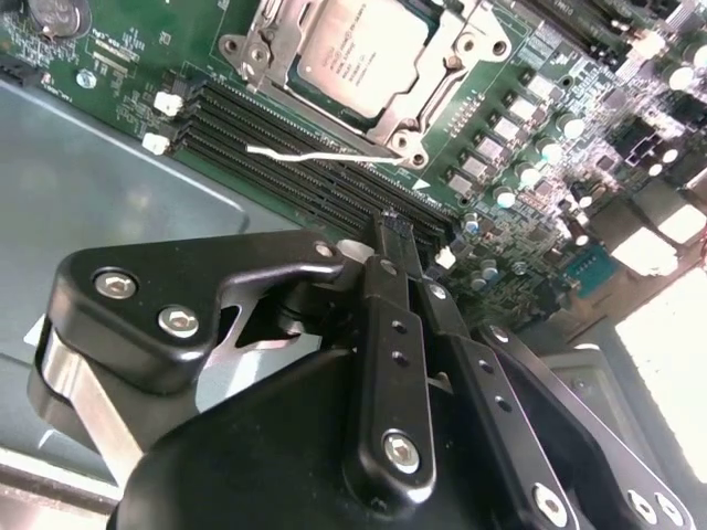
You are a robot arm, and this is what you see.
distance from camera to the spot at [704, 389]: 16.0cm
the spot at [479, 145] camera range: 19.0cm
the spot at [99, 360] camera distance: 7.1cm
the spot at [165, 456] depth value: 5.7cm
the spot at [583, 298] range from camera: 22.7cm
camera-to-spot at [111, 357] distance: 7.0cm
sensor-to-spot at [445, 56] distance: 17.4cm
the spot at [445, 56] to the spot at [479, 145] dist: 4.0cm
